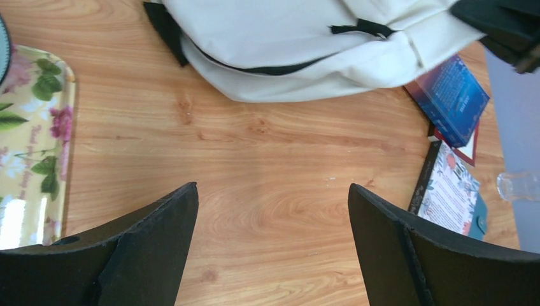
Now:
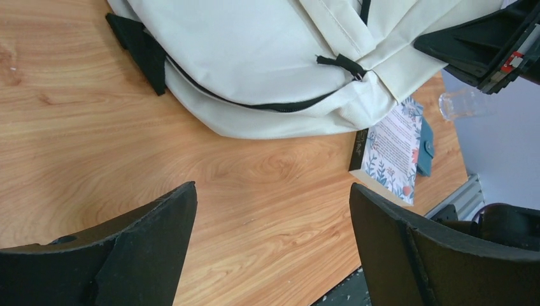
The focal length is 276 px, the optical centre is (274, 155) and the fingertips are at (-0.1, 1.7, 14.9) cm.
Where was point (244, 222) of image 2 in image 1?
[309, 253]
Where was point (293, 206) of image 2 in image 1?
[348, 250]
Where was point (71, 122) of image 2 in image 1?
[211, 153]
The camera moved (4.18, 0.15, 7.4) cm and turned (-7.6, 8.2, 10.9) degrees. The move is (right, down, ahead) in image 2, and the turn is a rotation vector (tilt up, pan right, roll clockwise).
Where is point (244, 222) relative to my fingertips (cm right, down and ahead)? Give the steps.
Same point in image 1: (309, 253)
Lens distortion: small
Corrected for the turn = (309, 253) rotated by (7.6, -8.2, -10.9) degrees = (283, 208)
Parallax in x = 283 − 244 = 39 px
Pixels from centre = 283 − 274 = 9 px
Depth = (focal length × move right − pixels from centre × move ahead) ÷ parallax = (276 × 4.18 − 9 × 7.4) ÷ 39 = (1153.68 − 66.6) ÷ 39 = 1087.08 ÷ 39 = 27.9 cm
Right of the camera = (x − centre x) × depth ÷ focal length = (244 − 274) × 27.9 ÷ 276 = -3.0 cm
Down from the camera = (y − centre y) × depth ÷ focal length = (222 − 155) × 27.9 ÷ 276 = 6.8 cm
From the fingertips = (right, down, depth) − fingertips = (-3.0, 6.8, 27.9) − (-0.1, 1.7, 14.9) = (-2.9, 5.1, 13.0) cm
Between the fingers? no
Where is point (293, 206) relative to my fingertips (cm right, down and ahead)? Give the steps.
Same point in image 1: (348, 250)
Lens distortion: small
Corrected for the turn = (348, 250) rotated by (7.6, -8.2, -10.9) degrees = (318, 198)
Parallax in x = 318 − 293 = 25 px
Pixels from centre = 318 − 274 = 44 px
Depth = (focal length × move right − pixels from centre × move ahead) ÷ parallax = (276 × 4.18 − 44 × 7.4) ÷ 25 = (1153.68 − 325.6) ÷ 25 = 828.08 ÷ 25 = 33.1 cm
Right of the camera = (x − centre x) × depth ÷ focal length = (293 − 274) × 33.1 ÷ 276 = 2.3 cm
Down from the camera = (y − centre y) × depth ÷ focal length = (206 − 155) × 33.1 ÷ 276 = 6.1 cm
From the fingertips = (right, down, depth) − fingertips = (2.3, 6.1, 33.1) − (-0.1, 1.7, 14.9) = (2.4, 4.4, 18.2) cm
Between the fingers? no
